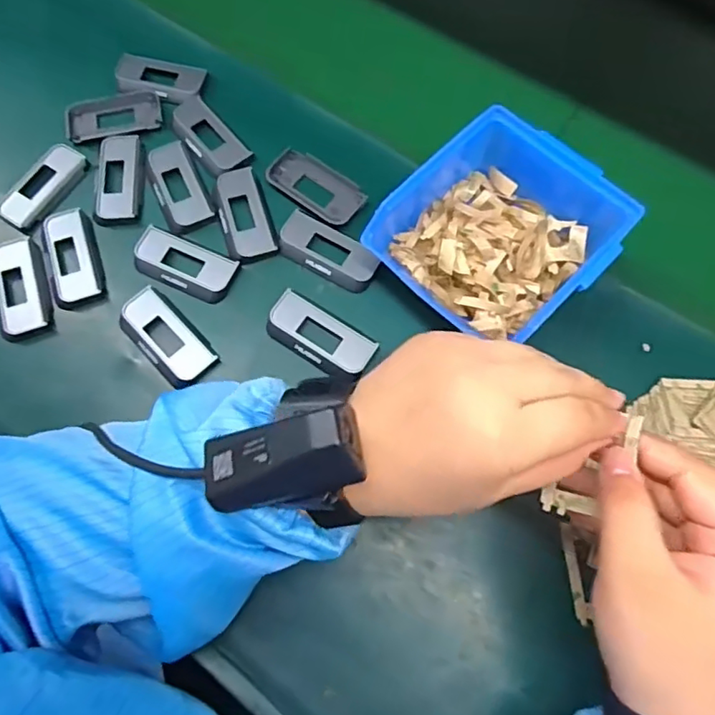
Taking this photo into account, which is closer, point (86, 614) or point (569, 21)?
point (86, 614)

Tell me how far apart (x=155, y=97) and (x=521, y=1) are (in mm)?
421

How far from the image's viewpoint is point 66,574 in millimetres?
273

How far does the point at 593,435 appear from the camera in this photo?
0.261 m

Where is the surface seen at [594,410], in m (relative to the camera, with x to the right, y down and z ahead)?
(0.103, 0.021, 0.265)

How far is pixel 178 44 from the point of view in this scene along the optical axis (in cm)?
44.4

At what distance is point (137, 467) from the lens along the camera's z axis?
0.277 meters

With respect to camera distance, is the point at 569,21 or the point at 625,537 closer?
the point at 625,537

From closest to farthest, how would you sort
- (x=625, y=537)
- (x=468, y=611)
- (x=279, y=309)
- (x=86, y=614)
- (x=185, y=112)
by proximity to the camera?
(x=625, y=537), (x=86, y=614), (x=468, y=611), (x=279, y=309), (x=185, y=112)

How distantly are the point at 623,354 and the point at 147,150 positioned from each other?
14.85 inches

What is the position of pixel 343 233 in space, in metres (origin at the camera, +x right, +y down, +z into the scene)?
(-0.012, -0.093, 0.408)

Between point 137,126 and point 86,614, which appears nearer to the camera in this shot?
point 86,614

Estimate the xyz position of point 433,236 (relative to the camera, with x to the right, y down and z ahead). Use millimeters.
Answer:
(50, -85, 387)

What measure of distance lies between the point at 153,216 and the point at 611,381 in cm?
34.3

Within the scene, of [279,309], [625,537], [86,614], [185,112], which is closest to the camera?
[625,537]

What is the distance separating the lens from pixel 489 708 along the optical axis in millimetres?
340

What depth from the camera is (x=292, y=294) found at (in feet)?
1.288

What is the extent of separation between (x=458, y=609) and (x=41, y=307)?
336 mm

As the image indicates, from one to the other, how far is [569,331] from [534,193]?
102mm

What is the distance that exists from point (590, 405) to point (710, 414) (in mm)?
172

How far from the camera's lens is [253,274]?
0.401 metres

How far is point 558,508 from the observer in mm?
300

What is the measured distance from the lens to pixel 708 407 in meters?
0.390
